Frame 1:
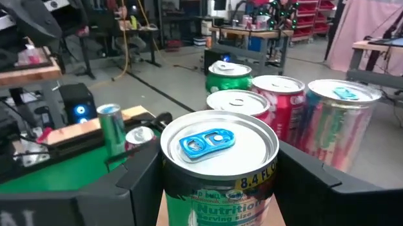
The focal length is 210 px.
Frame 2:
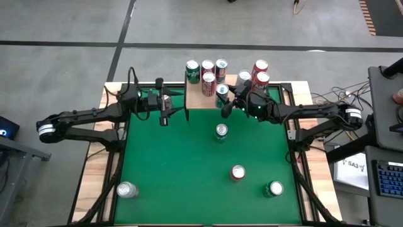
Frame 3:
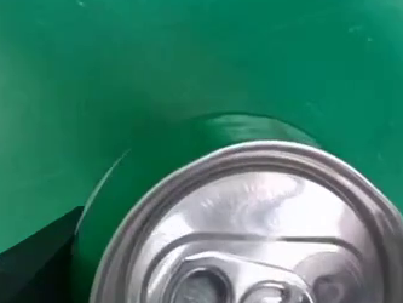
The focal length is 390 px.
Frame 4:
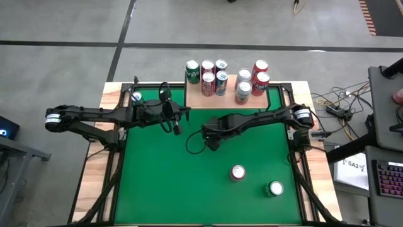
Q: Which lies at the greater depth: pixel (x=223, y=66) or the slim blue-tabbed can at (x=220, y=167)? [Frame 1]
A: pixel (x=223, y=66)
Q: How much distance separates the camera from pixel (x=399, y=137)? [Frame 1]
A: 1.96 m
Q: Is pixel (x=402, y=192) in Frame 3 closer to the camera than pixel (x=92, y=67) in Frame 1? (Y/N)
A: Y
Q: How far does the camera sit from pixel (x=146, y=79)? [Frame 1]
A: 3.53 m
